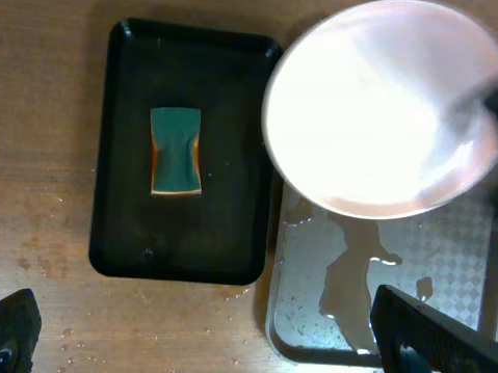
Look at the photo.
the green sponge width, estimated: 4.8 cm
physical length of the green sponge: 9.5 cm
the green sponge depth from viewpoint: 36.8 cm
